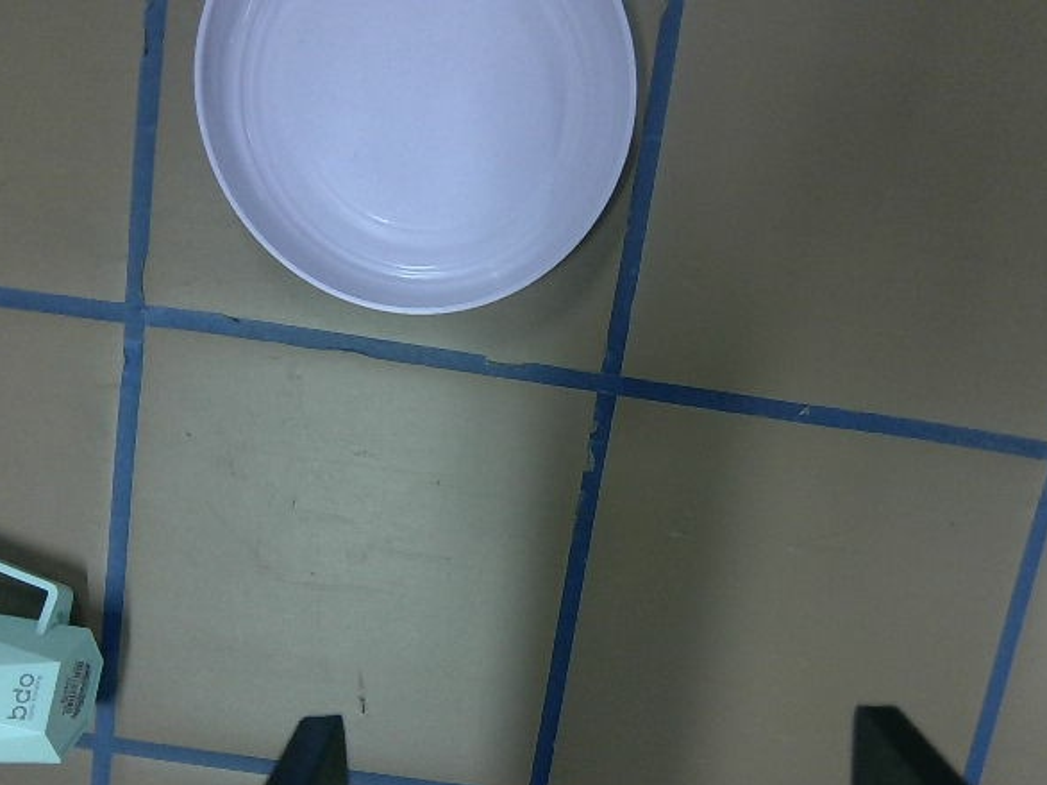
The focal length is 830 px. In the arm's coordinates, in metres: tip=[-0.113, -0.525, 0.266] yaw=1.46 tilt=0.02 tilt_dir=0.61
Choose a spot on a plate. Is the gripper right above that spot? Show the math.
Plate: at (420, 152)
Going straight down, the gripper lands at: (549, 473)
Error right in the picture: about -0.058 m
Error up in the picture: about 0.162 m
Picture right, in the arm's axes = (cos(yaw), sin(yaw)) = (cos(1.46), sin(1.46)) = (0.111, 0.994)
Picture up, in the arm's axes = (-sin(yaw), cos(yaw)) = (-0.994, 0.111)
Move = error right * picture right + error up * picture up = -0.058 * (0.111, 0.994) + 0.162 * (-0.994, 0.111) = (-0.167, -0.040) m
Goal = tip + move = (-0.113, -0.525) + (-0.167, -0.040) = (-0.280, -0.565) m
Distance to move = sqrt((-0.167)^2 + (-0.040)^2) = 0.172 m
Lined up (within 0.02 m)? 0.172 >= 0.02, so no
